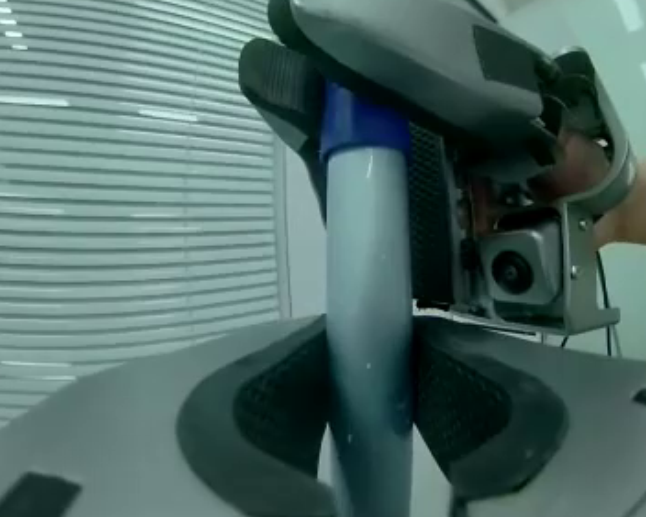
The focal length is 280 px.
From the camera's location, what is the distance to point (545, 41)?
0.907 meters

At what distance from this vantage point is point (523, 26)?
97.4cm

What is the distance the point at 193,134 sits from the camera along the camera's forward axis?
0.409m

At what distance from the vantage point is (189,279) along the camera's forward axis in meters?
0.437

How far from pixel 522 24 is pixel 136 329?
2118 millimetres

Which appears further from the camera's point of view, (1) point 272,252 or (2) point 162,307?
(1) point 272,252

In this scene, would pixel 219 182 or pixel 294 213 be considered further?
pixel 294 213

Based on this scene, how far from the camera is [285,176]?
19.52 inches

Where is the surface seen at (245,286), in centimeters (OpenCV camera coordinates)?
(-13.2, 5.1, 48.3)

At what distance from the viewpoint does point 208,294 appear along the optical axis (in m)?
0.453

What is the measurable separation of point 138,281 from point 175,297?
6.1cm

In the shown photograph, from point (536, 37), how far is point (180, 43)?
5.845 feet

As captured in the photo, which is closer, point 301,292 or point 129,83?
point 129,83

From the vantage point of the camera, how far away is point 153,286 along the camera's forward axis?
410mm

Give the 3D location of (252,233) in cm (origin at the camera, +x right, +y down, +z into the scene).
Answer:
(-12.3, -4.0, 48.1)

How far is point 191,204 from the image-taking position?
425 millimetres

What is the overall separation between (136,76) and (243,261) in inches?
14.09

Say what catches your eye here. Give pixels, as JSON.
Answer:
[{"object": "grey pole", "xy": [369, 385]}]
